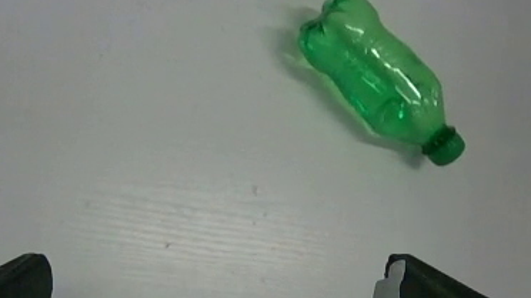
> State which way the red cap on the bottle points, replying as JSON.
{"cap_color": "green", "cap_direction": "lower right", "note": "The cap is green, not red."}
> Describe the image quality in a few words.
Slightly soft and low resolution.
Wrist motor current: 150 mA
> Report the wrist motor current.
150 mA
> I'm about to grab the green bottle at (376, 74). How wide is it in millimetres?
roughly 63 millimetres
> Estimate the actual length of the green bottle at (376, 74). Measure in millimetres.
roughly 157 millimetres
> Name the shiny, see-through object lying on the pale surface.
It is a green plastic bottle with its cap on.
